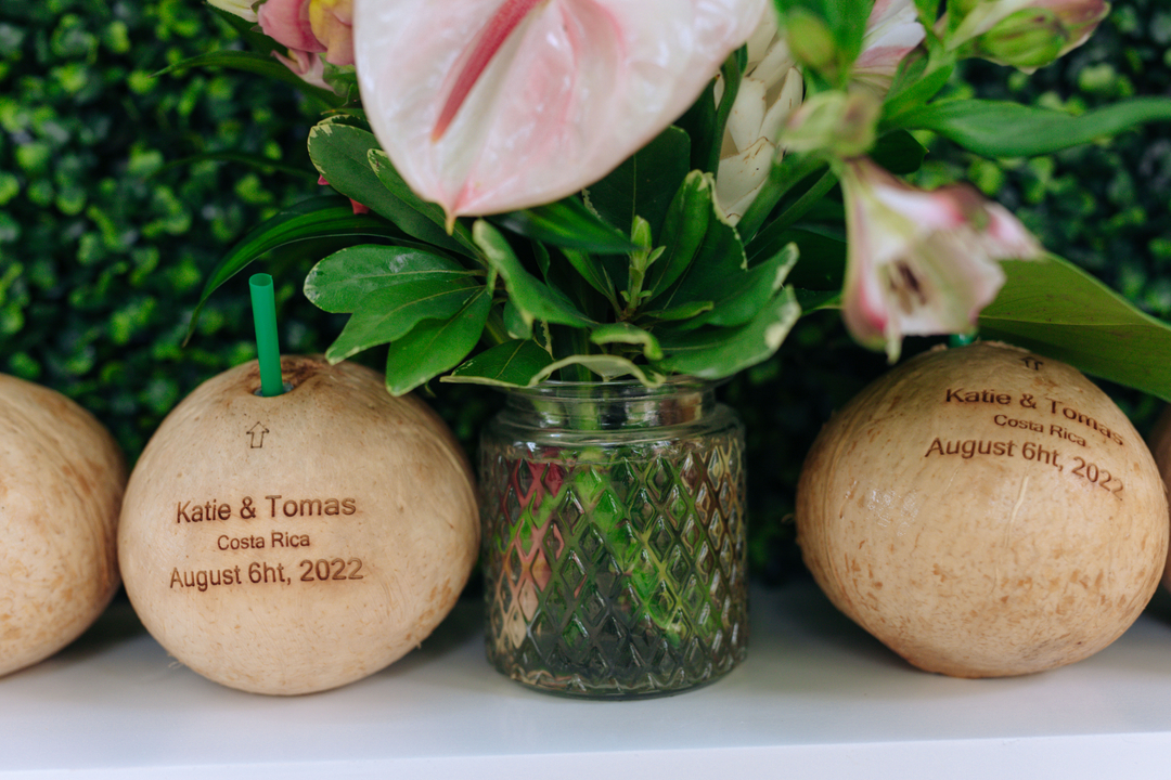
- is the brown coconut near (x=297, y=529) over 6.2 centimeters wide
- Yes.
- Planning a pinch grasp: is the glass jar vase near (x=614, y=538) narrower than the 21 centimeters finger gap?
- Yes.
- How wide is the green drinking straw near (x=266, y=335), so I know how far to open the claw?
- Somewhere near 0.7 centimeters.
